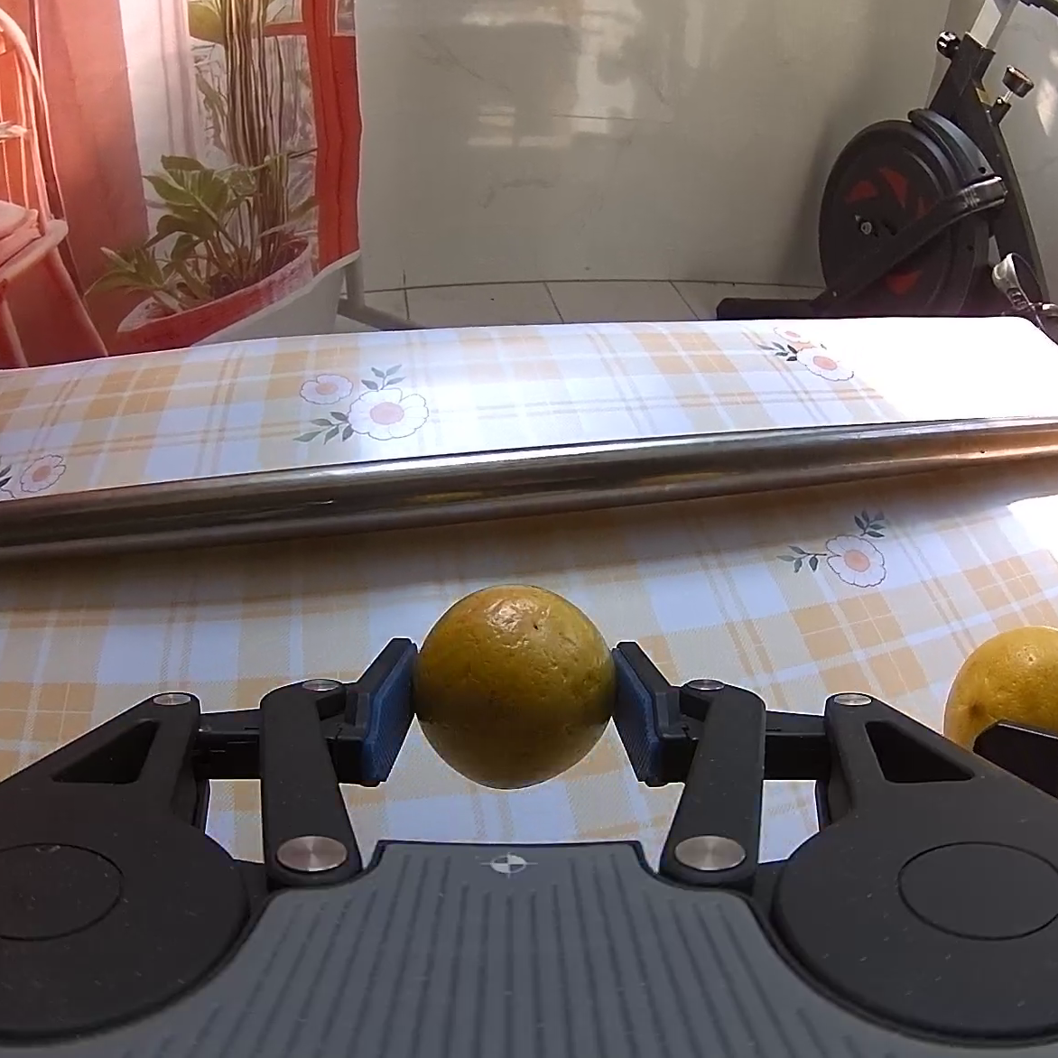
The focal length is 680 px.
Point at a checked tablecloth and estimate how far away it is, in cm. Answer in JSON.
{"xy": [72, 680], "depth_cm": 20.5}
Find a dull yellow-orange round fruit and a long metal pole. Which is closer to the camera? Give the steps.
Dull yellow-orange round fruit: pixel (515, 684), depth ~ 12.2 cm
Long metal pole: pixel (524, 477), depth ~ 26.3 cm
Comparison: 12.2 < 26.3
Closer: dull yellow-orange round fruit
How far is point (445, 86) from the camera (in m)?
1.059
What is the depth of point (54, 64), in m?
0.483
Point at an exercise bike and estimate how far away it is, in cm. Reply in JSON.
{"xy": [939, 201], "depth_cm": 91.3}
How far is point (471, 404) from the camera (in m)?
0.331
